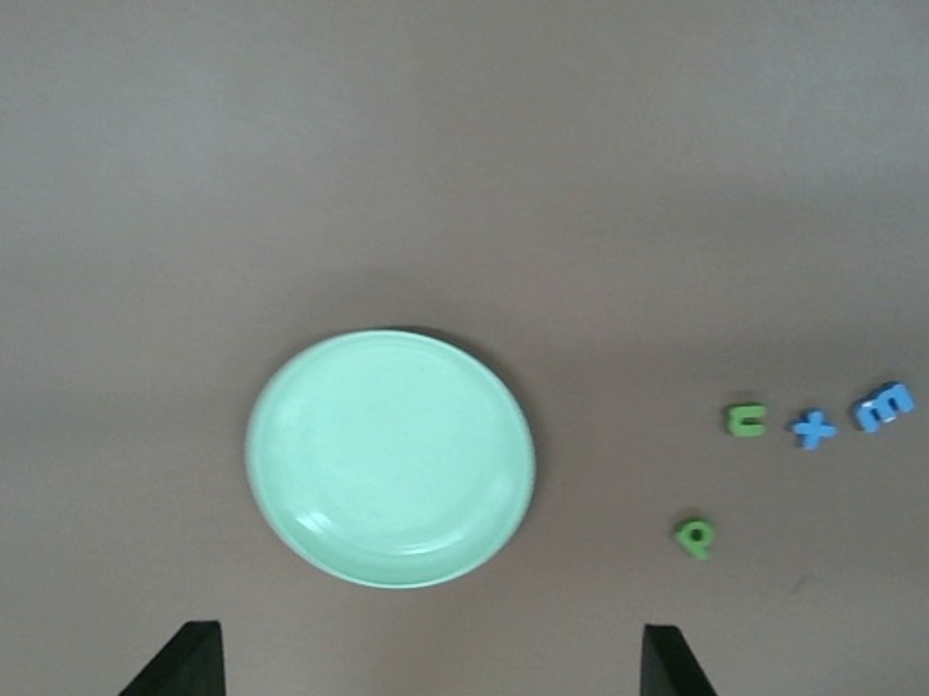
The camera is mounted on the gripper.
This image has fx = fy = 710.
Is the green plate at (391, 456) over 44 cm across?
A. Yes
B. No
B
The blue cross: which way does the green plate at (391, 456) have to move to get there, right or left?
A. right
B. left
A
